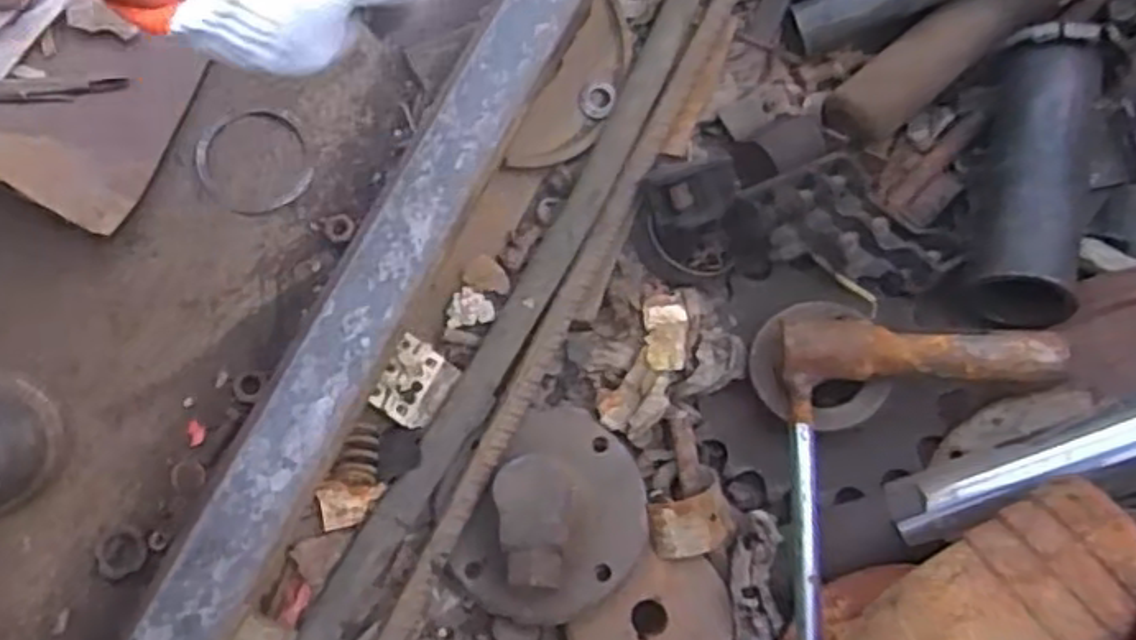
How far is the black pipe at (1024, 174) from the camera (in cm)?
48.5
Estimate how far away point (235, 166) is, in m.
0.55
